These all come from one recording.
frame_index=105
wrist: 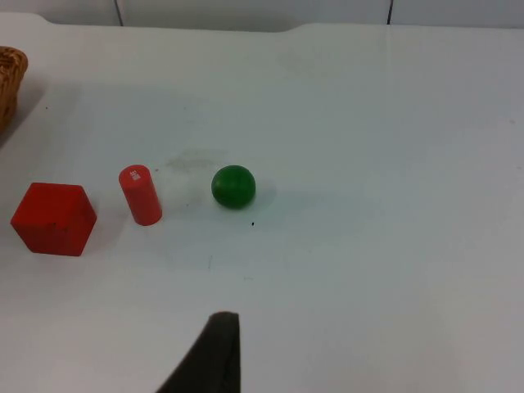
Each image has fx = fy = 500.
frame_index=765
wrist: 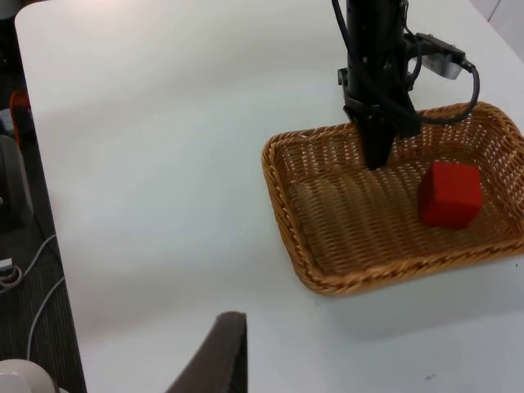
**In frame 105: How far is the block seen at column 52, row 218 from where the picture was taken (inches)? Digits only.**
17.3

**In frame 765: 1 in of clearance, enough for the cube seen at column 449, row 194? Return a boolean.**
False

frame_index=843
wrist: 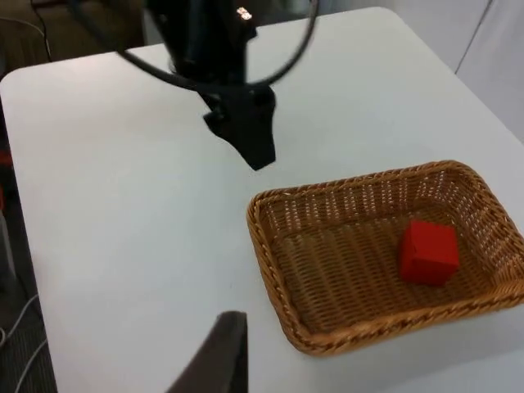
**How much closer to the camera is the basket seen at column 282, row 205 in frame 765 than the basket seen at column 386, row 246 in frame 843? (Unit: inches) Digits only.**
3.6

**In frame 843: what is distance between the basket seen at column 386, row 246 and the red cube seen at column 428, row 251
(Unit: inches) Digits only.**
2.8

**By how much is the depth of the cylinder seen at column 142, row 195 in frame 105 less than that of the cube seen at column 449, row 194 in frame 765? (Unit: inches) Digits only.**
2.8

